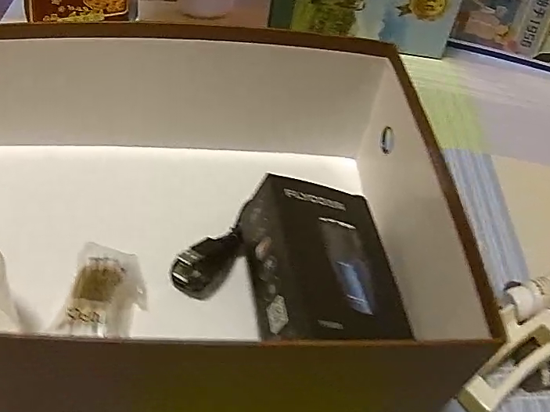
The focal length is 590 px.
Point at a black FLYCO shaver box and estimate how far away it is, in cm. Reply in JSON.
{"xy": [326, 271], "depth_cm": 32.4}
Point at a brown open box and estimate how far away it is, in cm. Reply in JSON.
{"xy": [127, 389], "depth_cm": 25.7}
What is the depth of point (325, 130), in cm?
44.0
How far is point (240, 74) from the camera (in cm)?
39.5
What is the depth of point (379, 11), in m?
0.538
